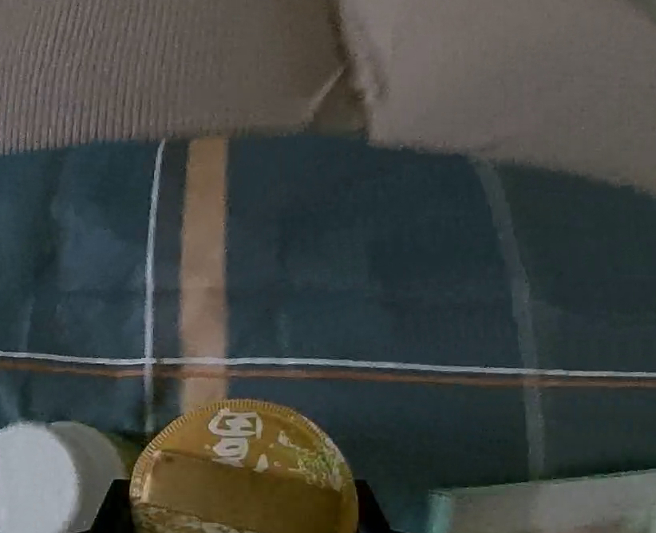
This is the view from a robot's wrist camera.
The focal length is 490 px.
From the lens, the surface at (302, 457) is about four inches away.
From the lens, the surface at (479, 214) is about thirteen inches away.
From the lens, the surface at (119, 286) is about eleven inches away.
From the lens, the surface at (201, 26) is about fifteen inches away.
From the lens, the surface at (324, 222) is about twelve inches away.
